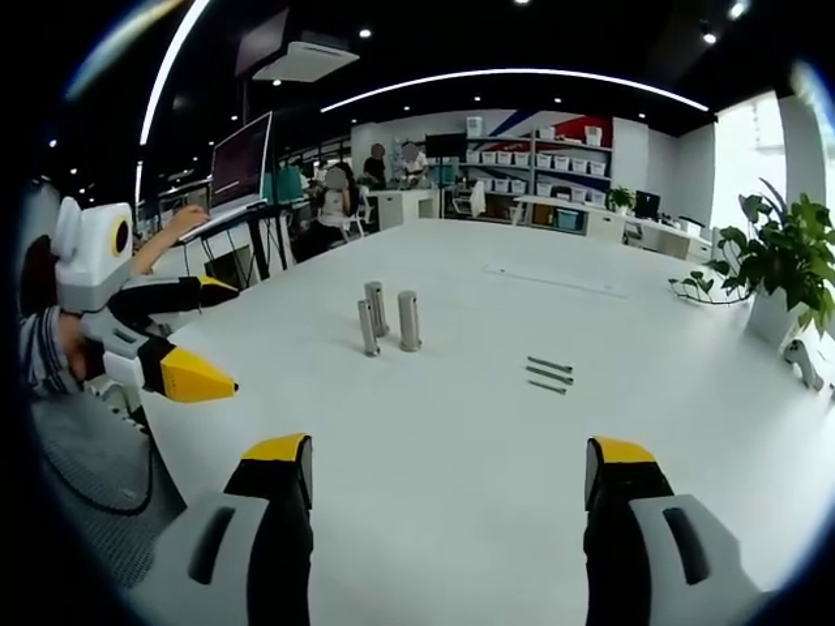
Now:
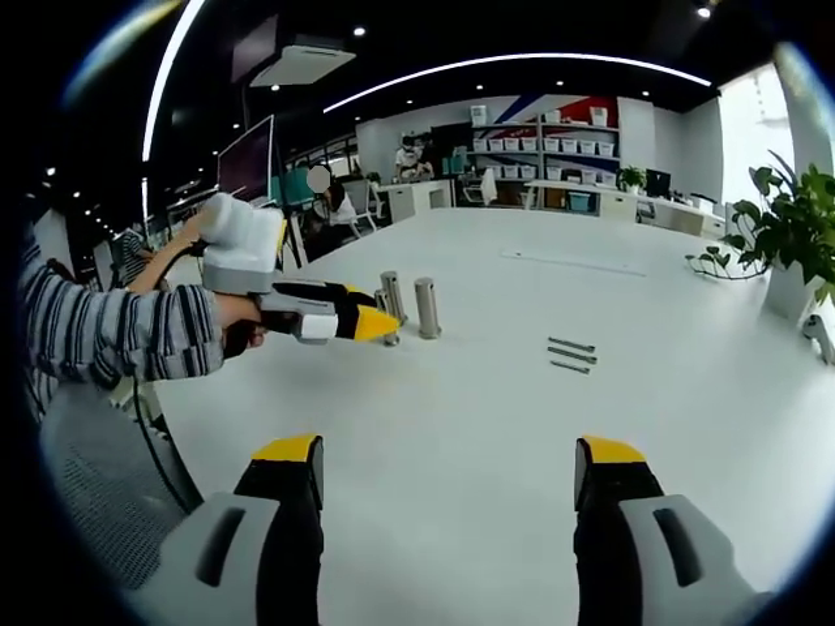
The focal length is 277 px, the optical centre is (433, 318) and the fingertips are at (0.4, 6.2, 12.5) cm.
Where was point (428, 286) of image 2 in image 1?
[411, 299]
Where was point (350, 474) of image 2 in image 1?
[337, 479]
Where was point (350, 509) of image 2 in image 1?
[340, 513]
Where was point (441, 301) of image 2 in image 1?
[423, 315]
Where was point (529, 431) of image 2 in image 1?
[505, 447]
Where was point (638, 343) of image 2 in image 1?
[616, 365]
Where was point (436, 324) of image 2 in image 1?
[417, 337]
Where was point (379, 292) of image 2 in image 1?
[362, 303]
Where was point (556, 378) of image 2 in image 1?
[534, 397]
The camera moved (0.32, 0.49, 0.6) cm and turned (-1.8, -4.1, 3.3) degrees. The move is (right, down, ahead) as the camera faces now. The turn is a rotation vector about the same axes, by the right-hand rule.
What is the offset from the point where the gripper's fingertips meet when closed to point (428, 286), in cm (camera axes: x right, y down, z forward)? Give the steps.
Same point in image 1: (411, 299)
Lens distortion: small
Corrected for the turn = (411, 299) rotated by (1.8, 4.1, -3.3) degrees = (430, 291)
Parallax in y = 291 - 286 = 5 px, too small to triangulate
Depth by eye ≈ 27.6 cm
Right of the camera = (x - centre x) * depth / focal length = (428 - 433) * 27.6 / 277 = -0.5 cm
Down from the camera = (y - centre y) * depth / focal length = (286 - 318) * 27.6 / 277 = -3.2 cm
Offset = (right, down, depth) - fingertips = (-0.5, -3.2, 27.6) - (0.4, 6.2, 12.5) = (-0.9, -9.4, 15.1) cm
If I closed now, would that point be between the fingertips? no
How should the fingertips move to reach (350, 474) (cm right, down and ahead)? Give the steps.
Same point in image 1: (337, 479)
Lens distortion: too large to triangulate
Depth by eye ≈ 16.5 cm
Right of the camera ≈ -5.8 cm
Down from the camera ≈ 10.9 cm
Offset = (right, down, depth) - fingertips = (-5.8, 10.9, 16.5) - (0.4, 6.2, 12.5) = (-6.2, 4.7, 4.0) cm
If I closed now, would that point be between the fingertips? no
